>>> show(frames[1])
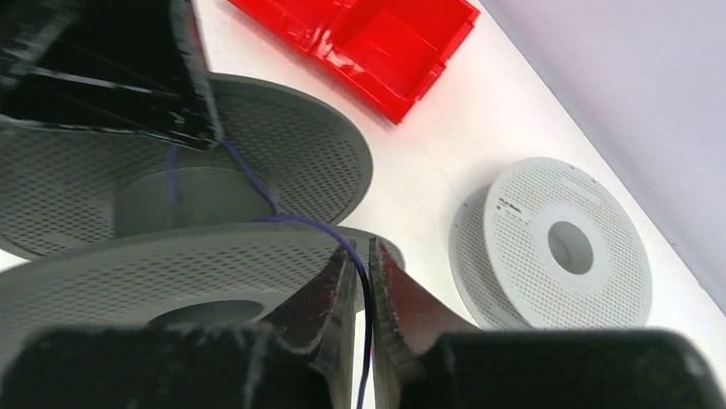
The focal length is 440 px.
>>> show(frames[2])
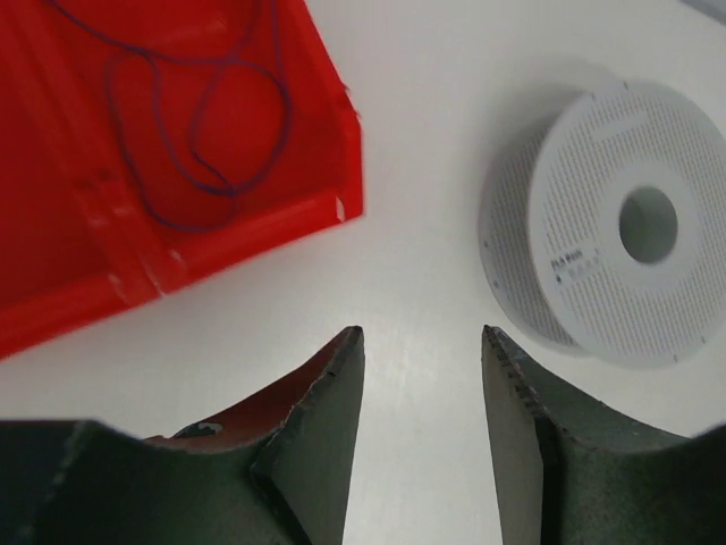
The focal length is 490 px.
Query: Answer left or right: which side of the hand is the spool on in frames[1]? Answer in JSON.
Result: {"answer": "right"}
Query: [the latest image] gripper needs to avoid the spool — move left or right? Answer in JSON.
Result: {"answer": "left"}
